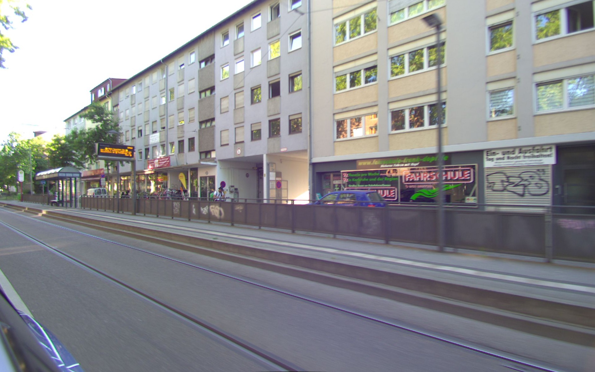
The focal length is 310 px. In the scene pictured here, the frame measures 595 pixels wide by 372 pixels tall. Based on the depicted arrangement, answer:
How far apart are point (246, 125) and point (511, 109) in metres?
17.1

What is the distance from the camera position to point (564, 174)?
12.6 m

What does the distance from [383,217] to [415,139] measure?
9.79m

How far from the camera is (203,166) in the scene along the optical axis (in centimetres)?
2628

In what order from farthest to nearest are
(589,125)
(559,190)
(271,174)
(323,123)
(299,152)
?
(271,174) > (299,152) > (323,123) > (559,190) > (589,125)

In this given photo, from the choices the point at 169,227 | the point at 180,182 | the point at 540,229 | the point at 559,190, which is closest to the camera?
the point at 540,229

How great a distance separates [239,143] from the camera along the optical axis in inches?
984

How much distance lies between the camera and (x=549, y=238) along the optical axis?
511 centimetres

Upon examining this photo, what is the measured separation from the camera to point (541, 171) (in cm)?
1227

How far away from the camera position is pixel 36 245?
896 cm

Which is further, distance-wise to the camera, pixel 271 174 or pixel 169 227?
pixel 271 174

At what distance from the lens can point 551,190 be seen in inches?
472

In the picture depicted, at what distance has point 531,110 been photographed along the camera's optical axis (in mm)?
12337

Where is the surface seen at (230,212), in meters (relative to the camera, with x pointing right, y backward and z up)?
(-2.19, -10.84, -0.93)

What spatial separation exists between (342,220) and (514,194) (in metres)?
9.46

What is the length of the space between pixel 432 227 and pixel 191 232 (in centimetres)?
631

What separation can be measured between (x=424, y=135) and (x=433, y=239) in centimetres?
1008

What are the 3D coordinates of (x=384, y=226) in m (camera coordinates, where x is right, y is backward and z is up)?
(2.08, -7.07, -0.91)

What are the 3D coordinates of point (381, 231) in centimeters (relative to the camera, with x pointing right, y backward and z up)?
(203, -706, -104)

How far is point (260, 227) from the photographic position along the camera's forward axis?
32.0 feet

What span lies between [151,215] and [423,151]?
44.3ft

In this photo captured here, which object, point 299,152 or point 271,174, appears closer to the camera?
point 299,152

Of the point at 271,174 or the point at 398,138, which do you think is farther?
the point at 271,174
